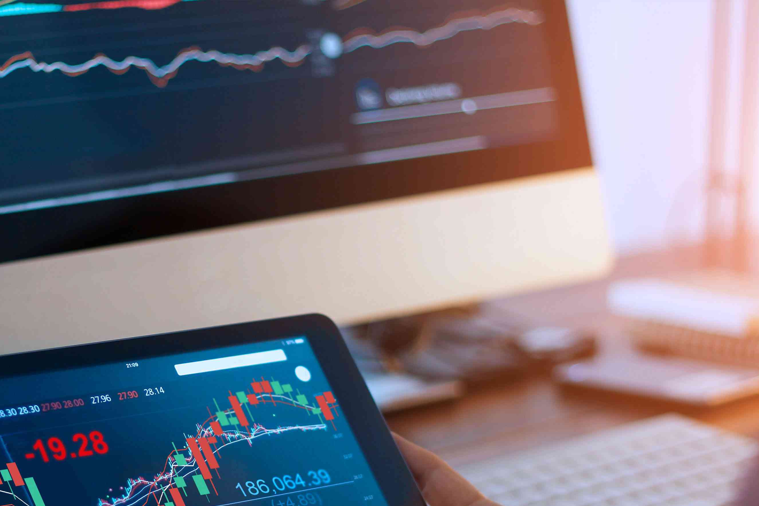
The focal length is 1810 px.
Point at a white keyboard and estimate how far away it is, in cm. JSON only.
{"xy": [623, 478], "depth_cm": 94.6}
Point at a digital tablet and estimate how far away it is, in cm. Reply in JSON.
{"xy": [194, 491], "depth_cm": 76.1}
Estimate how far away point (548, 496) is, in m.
0.922
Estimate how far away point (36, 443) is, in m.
0.745
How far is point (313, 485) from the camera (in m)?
0.774
